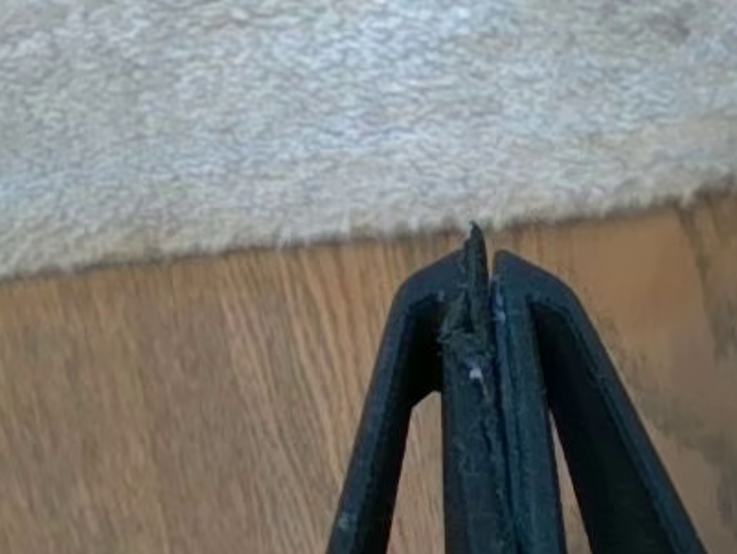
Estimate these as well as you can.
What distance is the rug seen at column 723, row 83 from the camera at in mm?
423 millimetres, roughly.
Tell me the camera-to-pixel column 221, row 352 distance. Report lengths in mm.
It's 488 millimetres away.
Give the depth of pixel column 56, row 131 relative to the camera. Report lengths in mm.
Its depth is about 450 millimetres.
